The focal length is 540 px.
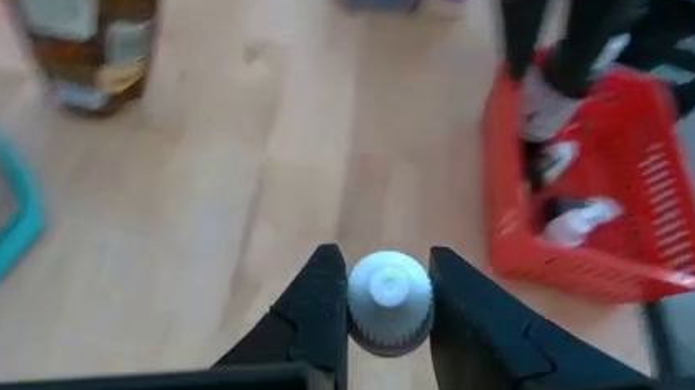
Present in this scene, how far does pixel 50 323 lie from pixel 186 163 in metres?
0.102

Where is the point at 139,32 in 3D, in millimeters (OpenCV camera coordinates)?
(-103, -81, 258)

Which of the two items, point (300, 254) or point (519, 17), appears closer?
point (519, 17)

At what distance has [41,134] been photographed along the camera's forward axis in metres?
0.275

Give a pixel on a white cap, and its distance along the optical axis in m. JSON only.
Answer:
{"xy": [387, 303], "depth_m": 0.086}

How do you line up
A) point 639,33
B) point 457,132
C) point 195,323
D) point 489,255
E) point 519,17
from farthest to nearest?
point 639,33
point 457,132
point 489,255
point 195,323
point 519,17

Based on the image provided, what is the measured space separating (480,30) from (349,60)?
0.126m

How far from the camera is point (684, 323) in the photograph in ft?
2.196

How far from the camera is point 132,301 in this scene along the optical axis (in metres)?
0.241

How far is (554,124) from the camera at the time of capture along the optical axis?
322 mm

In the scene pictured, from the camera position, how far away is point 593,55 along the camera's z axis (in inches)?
9.57

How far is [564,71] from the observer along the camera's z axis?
0.293 meters

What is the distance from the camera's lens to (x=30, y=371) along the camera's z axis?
216 mm

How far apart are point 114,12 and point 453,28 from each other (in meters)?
0.261

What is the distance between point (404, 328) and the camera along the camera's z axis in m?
0.087

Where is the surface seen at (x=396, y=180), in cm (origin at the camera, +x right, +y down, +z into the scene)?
(2.9, -0.9, 31.8)

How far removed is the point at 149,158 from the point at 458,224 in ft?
0.581

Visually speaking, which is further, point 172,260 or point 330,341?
point 172,260
